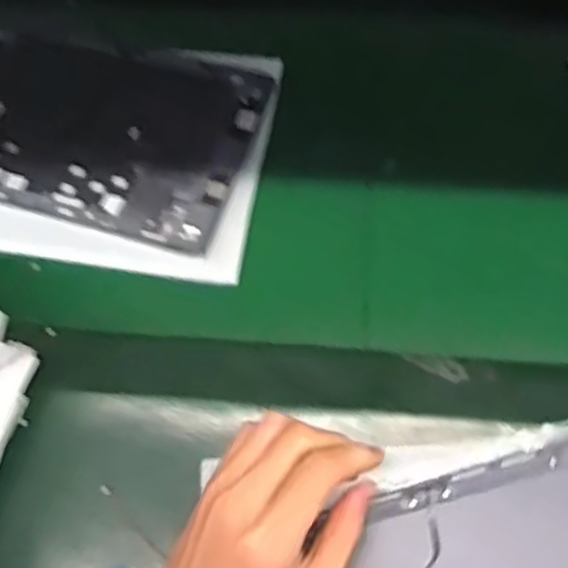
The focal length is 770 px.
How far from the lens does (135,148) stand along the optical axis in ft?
1.888

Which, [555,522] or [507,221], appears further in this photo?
[507,221]

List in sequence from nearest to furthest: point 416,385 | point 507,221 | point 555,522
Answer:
point 555,522 < point 416,385 < point 507,221

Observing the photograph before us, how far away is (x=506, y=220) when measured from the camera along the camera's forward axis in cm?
54.1

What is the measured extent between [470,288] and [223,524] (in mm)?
240

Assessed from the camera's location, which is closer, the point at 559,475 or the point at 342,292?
the point at 559,475

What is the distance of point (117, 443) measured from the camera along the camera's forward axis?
0.463 meters

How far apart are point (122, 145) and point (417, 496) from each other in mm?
327

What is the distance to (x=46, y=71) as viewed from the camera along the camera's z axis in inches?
23.73

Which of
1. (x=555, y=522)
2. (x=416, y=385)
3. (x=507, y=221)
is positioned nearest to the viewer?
(x=555, y=522)

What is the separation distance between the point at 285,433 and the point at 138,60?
0.351 metres

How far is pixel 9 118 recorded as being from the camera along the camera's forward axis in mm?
590

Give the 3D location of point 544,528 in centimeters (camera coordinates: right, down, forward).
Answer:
(14.0, 13.1, 42.4)

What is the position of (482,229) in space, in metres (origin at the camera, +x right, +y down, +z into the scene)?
(0.139, -0.039, 0.540)

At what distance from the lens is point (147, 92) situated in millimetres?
597

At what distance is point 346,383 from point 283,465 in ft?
0.385

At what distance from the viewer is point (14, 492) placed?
1.461ft

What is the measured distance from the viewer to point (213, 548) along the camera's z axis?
14.96 inches

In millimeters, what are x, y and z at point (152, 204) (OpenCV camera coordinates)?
(-95, -58, 551)

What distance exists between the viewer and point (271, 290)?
0.522 metres

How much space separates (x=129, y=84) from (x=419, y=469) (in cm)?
36.4

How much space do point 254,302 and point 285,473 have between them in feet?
0.523
